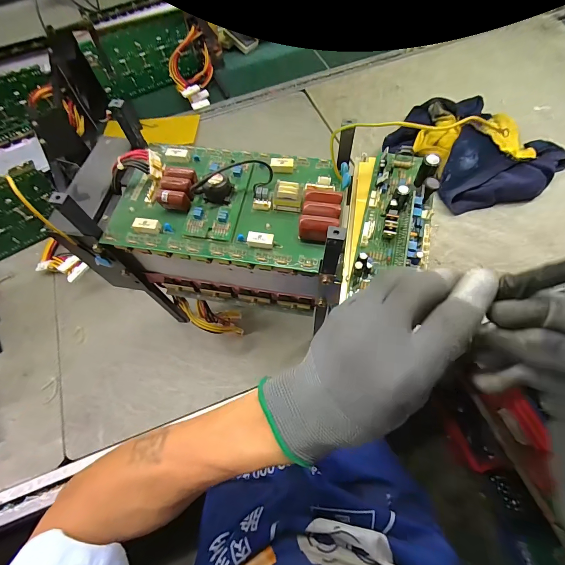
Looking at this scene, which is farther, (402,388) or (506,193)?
(506,193)

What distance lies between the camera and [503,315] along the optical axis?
0.573ft

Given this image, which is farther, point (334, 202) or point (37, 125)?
point (37, 125)

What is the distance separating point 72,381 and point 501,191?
762 mm

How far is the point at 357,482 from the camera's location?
18.32 inches

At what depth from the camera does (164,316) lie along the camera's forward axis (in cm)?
49.4

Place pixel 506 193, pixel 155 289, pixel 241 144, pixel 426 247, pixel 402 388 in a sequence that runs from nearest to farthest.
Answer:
pixel 402 388
pixel 426 247
pixel 155 289
pixel 506 193
pixel 241 144

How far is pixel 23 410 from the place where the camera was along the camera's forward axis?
0.444 metres

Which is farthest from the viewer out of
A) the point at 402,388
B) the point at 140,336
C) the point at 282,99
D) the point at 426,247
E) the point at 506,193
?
the point at 282,99

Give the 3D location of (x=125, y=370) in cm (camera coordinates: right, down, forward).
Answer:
(-23.5, 13.3, 46.5)

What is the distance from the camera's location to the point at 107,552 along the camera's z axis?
0.234m

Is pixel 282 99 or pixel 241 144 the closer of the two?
pixel 241 144

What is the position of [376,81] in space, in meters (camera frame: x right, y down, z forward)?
(0.222, -0.476, 0.733)

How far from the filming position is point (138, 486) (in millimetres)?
241

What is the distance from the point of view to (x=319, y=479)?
0.452 m

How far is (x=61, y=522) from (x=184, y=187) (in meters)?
0.291

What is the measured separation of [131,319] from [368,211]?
401mm

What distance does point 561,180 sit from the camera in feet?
1.972

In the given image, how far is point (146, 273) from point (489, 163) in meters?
0.616

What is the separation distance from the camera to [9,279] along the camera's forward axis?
0.544 metres

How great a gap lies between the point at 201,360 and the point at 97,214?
0.263 metres

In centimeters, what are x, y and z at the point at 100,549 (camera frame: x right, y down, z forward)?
(-13.6, 20.0, 23.2)

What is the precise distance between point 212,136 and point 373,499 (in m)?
0.727
